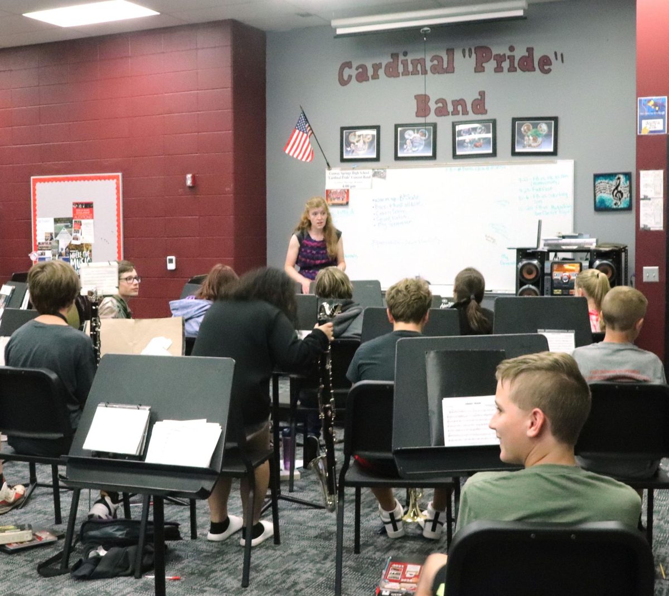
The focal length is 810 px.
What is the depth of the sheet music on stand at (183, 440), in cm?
244.7
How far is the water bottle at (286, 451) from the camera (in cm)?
448.8
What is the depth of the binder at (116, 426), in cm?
248.6
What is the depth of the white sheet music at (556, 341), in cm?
361.3
